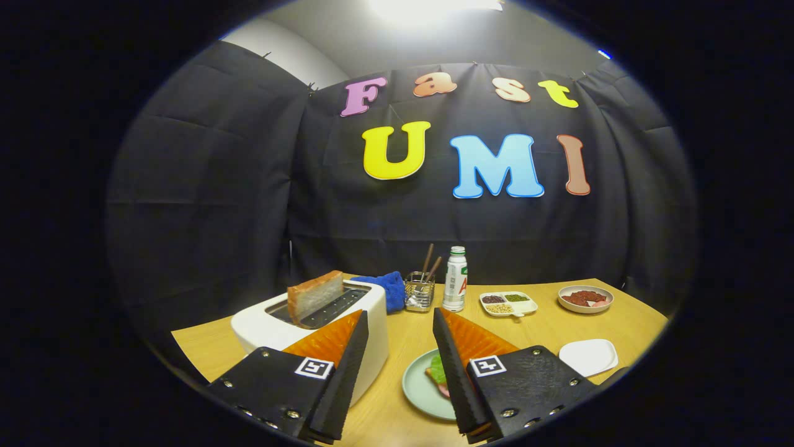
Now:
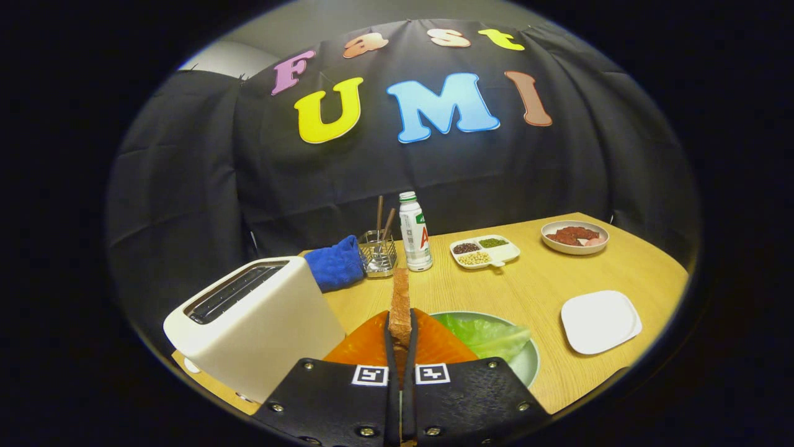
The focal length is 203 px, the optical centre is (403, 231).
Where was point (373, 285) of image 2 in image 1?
[410, 316]
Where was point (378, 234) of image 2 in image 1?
[422, 275]
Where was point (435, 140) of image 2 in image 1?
[484, 200]
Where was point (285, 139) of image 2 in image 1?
[347, 165]
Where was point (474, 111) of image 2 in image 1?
[524, 176]
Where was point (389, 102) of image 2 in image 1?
[451, 153]
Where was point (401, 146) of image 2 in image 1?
[454, 200]
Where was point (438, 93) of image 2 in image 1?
[495, 153]
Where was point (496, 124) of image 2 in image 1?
[541, 192]
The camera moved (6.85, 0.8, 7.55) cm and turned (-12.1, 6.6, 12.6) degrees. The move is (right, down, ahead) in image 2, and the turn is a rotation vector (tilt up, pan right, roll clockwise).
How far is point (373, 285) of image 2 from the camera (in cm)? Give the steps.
Match in image 1: (410, 316)
Lens distortion: too large to triangulate
Depth ≈ 44.3 cm
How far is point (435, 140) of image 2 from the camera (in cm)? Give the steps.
Match in image 1: (484, 200)
Lens distortion: too large to triangulate
Depth ≈ 62.0 cm
